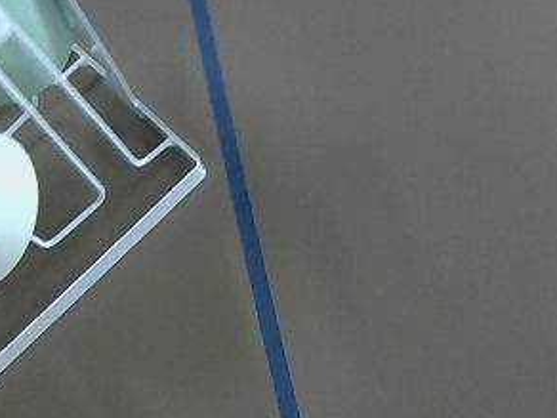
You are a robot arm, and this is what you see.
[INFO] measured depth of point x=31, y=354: 48.9cm
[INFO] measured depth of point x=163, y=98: 53.8cm
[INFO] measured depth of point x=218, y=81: 53.7cm
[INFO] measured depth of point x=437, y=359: 45.0cm
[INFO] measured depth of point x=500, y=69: 51.0cm
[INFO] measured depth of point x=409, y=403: 44.4cm
